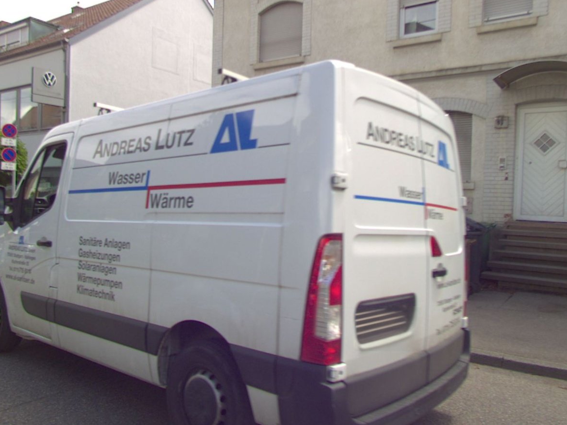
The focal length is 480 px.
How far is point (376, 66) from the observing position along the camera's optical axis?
2.26 meters

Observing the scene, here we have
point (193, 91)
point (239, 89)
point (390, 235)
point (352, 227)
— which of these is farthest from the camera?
point (193, 91)

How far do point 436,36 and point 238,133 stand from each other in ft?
3.87

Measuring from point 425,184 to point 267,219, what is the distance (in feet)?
2.73

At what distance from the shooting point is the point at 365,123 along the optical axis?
2.24m

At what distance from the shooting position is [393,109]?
218 cm

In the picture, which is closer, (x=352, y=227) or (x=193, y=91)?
(x=352, y=227)

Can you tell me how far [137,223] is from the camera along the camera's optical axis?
10.6 feet

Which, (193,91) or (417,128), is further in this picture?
(193,91)

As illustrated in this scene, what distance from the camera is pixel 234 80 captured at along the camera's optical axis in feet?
9.51

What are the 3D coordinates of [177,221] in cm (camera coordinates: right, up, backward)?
(-67, -6, -299)

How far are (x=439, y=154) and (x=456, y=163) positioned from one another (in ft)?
0.28

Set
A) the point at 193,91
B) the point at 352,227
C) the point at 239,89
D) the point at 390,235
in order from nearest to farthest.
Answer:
1. the point at 390,235
2. the point at 352,227
3. the point at 239,89
4. the point at 193,91

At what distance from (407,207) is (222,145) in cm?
123

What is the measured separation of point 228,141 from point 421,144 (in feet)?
3.91

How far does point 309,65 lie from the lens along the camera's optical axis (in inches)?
99.8

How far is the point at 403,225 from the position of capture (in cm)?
205

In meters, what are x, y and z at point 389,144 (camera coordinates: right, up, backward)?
(0.47, 0.30, -2.16)

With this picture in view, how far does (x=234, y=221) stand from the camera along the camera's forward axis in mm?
2601

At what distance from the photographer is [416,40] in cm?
216

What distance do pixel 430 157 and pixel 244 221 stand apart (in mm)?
998

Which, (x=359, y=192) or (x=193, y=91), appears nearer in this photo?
(x=359, y=192)

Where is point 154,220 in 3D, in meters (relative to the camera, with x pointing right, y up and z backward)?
(-0.83, -0.05, -3.09)
